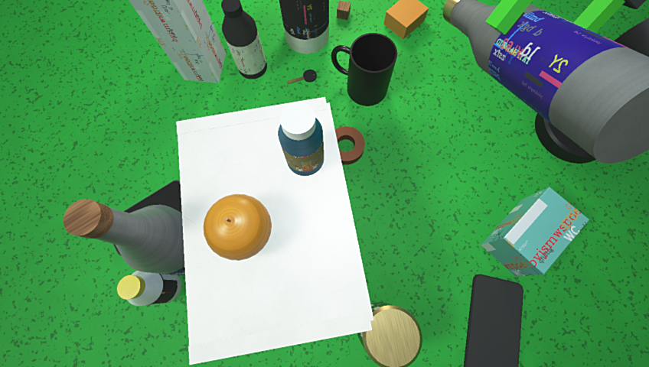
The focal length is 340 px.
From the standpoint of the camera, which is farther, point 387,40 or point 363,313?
point 387,40

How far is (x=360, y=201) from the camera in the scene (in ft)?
1.92

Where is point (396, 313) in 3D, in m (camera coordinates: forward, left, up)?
(0.428, -0.090, -0.162)

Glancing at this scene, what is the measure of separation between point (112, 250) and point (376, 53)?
56.0 cm

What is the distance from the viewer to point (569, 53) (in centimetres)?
22.1

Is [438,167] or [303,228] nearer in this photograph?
[303,228]

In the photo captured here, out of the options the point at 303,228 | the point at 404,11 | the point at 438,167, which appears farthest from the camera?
the point at 404,11

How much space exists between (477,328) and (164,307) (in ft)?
1.59

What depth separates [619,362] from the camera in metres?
0.51

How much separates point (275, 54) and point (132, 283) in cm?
47.3

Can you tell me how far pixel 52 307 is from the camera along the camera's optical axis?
0.54 m

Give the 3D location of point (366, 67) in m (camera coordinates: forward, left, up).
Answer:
(0.645, -0.080, 0.219)

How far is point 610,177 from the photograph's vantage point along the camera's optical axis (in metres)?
0.59

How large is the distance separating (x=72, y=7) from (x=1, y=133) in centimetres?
29.8

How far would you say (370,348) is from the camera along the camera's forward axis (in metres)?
0.42

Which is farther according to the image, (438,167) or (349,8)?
(349,8)

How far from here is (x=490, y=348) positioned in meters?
0.51

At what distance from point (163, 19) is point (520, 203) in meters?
0.63

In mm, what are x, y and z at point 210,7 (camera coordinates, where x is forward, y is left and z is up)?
(711, 238, 367)

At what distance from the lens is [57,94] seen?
0.66 meters

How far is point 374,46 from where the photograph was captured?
0.59 metres

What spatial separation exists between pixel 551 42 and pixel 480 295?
408 millimetres

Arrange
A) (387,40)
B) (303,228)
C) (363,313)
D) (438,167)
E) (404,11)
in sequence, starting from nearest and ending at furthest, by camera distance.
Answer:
(363,313) < (303,228) < (387,40) < (438,167) < (404,11)
